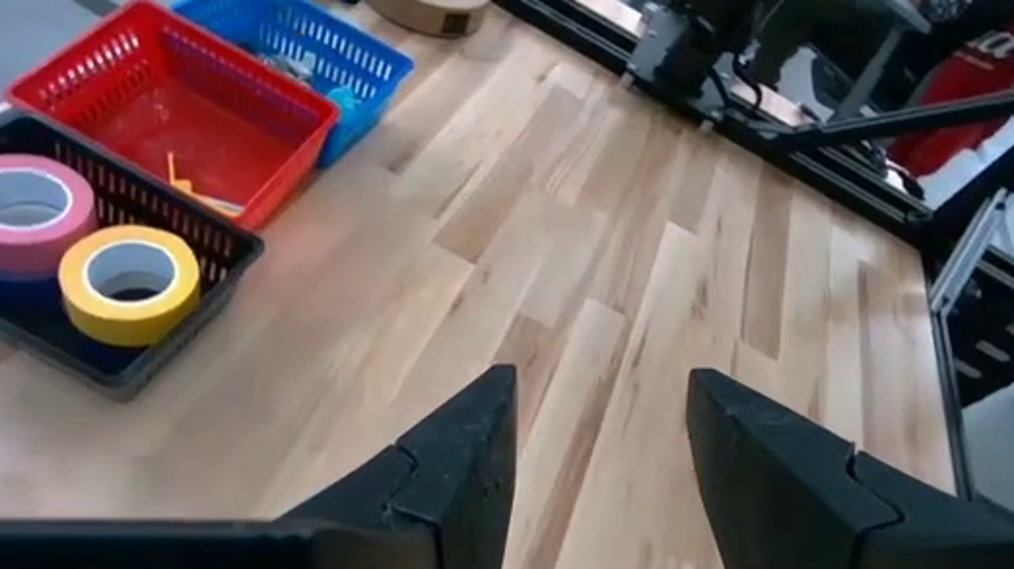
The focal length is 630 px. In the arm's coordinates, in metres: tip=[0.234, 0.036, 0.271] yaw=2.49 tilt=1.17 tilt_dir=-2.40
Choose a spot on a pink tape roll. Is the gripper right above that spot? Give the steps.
Pink tape roll: pixel (14, 197)
Spot straight below the gripper: below the picture
Offset right in the picture: about -0.232 m
Offset up in the picture: about 0.204 m
Picture right, in the arm's axes = (cos(yaw), sin(yaw)) = (cos(2.49), sin(2.49)) = (-0.795, 0.606)
Picture up, in the arm's axes = (-sin(yaw), cos(yaw)) = (-0.606, -0.795)
Move = offset right * picture right + offset up * picture up = -0.232 * (-0.795, 0.606) + 0.204 * (-0.606, -0.795) = (0.061, -0.303) m
Target = tip + move = (0.234, 0.036) + (0.061, -0.303) = (0.295, -0.267) m
Length of the move = sqrt(0.061^2 + (-0.303)^2) = 0.309 m
Lined up (within 0.02 m)? 0.309 >= 0.02, so no
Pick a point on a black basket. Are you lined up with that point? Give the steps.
Black basket: pixel (136, 200)
Spot straight below the gripper: below the picture
Offset right in the picture: about -0.183 m
Offset up in the picture: about 0.229 m
Picture right, in the arm's axes = (cos(yaw), sin(yaw)) = (cos(2.49), sin(2.49)) = (-0.795, 0.606)
Picture up, in the arm's axes = (-sin(yaw), cos(yaw)) = (-0.606, -0.795)
Move = offset right * picture right + offset up * picture up = -0.183 * (-0.795, 0.606) + 0.229 * (-0.606, -0.795) = (0.007, -0.293) m
Target = tip + move = (0.234, 0.036) + (0.007, -0.293) = (0.241, -0.257) m
Length of the move = sqrt(0.007^2 + (-0.293)^2) = 0.293 m
Lined up (within 0.02 m)? 0.293 >= 0.02, so no
